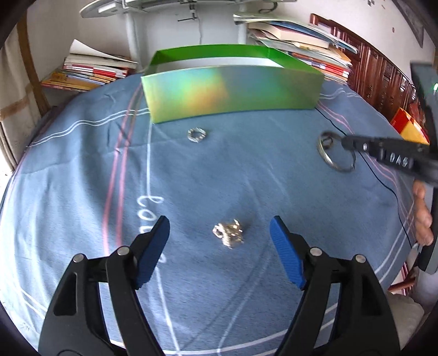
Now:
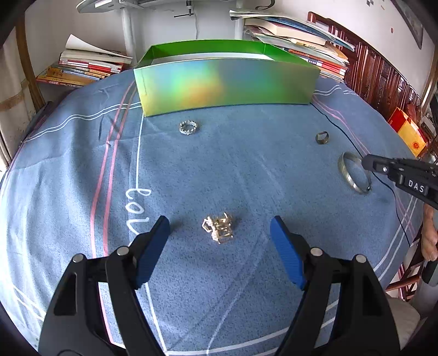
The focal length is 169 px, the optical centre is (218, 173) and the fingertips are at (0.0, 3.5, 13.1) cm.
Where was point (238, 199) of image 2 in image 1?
[247, 206]
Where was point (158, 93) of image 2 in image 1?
[166, 100]
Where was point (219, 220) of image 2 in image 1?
[230, 226]
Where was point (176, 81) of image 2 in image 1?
[184, 89]
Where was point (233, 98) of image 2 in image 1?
[240, 105]
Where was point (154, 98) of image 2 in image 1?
[162, 105]
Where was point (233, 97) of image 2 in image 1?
[240, 103]
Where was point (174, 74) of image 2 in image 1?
[182, 82]
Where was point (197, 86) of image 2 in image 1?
[205, 93]
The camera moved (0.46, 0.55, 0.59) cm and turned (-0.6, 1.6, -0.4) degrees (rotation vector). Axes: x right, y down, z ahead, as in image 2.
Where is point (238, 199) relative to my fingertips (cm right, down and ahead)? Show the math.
Match in image 1: (247, 206)
Lens distortion: small
With the camera's turn undone = (247, 206) rotated by (0.6, -1.6, 0.4) degrees = (242, 204)
Shift in y = 204 - 199 = 5 px, too small to triangulate
Depth ≈ 14.0 cm
Right of the camera = (x - centre x) * depth / focal length = (238 - 218) * 14.0 / 169 = 1.7 cm
Down from the camera = (y - centre y) * depth / focal length = (199 - 173) * 14.0 / 169 = 2.2 cm
Offset = (right, down, depth) - fingertips = (1.7, 2.2, 14.0) - (0.0, 3.5, 13.1) = (1.7, -1.3, 0.9) cm
Between the fingers? maybe
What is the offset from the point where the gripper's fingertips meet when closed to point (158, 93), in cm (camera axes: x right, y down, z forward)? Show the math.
Match in image 1: (166, 100)
Lens distortion: too large to triangulate
Depth ≈ 18.6 cm
Right of the camera ≈ -7.6 cm
Down from the camera ≈ -10.1 cm
Offset = (right, down, depth) - fingertips = (-7.6, -10.1, 18.6) - (0.0, 3.5, 13.1) = (-7.6, -13.6, 5.5) cm
Between the fingers? no
